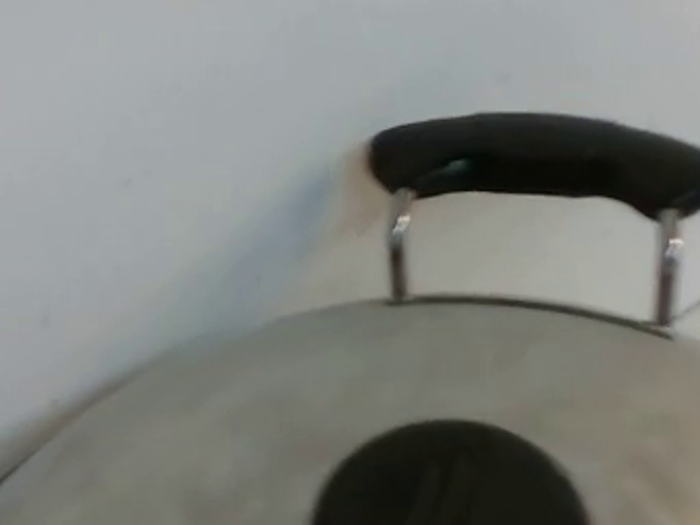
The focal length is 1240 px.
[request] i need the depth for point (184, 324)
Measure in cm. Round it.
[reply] Roughly 31 cm.
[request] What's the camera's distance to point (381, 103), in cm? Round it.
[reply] Roughly 31 cm.
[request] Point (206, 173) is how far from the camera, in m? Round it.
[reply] Roughly 0.29 m.
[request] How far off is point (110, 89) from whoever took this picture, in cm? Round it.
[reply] Roughly 27 cm.
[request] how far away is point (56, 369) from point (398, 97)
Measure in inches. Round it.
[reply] Roughly 4 in.
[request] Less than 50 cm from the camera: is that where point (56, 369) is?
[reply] Yes.
